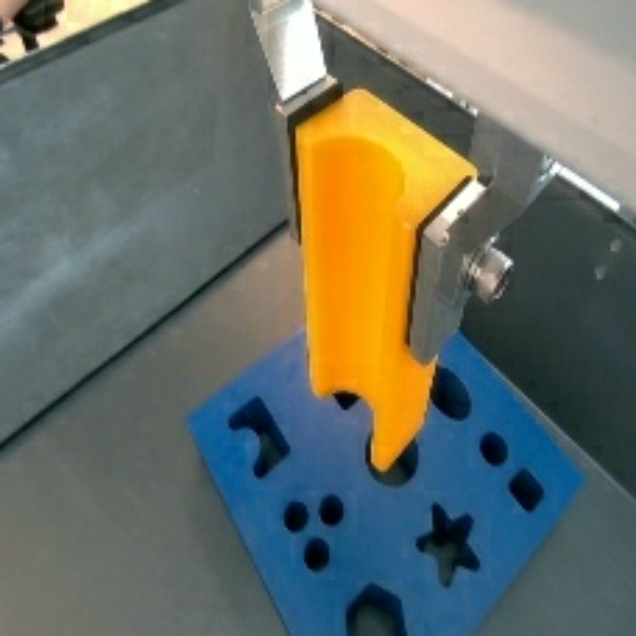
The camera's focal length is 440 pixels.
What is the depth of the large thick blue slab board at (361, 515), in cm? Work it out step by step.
Actual size ≈ 23.0 cm
Edge pixels: (269, 588), (515, 395)
Size in the image = sqrt((515 - 269)^2 + (588 - 395)^2) = 313 px
Depth = focal length * actual size / size in the image = 440 * 23.0 / 313 = 32.3 cm
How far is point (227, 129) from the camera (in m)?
0.489
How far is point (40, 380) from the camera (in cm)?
39.9
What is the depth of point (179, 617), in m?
0.335
